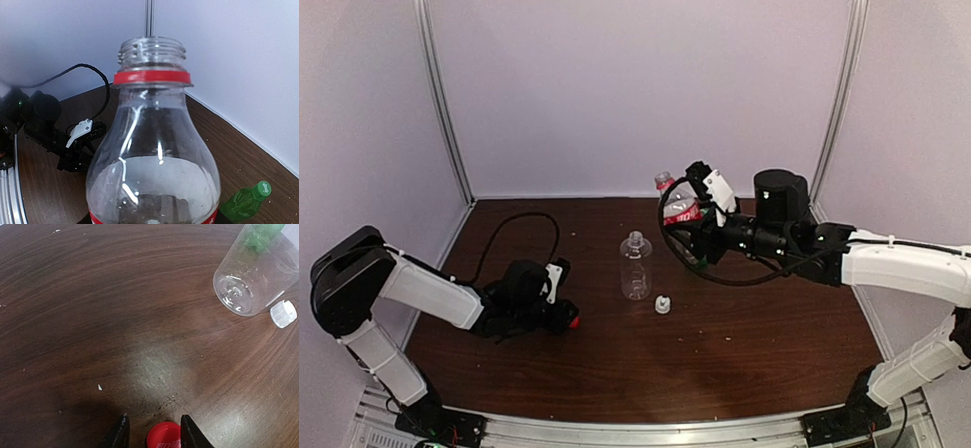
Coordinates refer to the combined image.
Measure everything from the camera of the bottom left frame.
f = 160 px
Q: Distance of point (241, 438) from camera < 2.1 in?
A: no
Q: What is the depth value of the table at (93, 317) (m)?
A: Around 0.127 m.
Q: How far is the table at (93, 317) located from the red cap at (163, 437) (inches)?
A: 4.3 in or so.
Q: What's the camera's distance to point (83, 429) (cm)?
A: Its depth is about 9.5 cm.
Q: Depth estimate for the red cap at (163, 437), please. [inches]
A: Its depth is about 3.7 in.
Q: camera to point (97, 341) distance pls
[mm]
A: Roughly 120 mm.
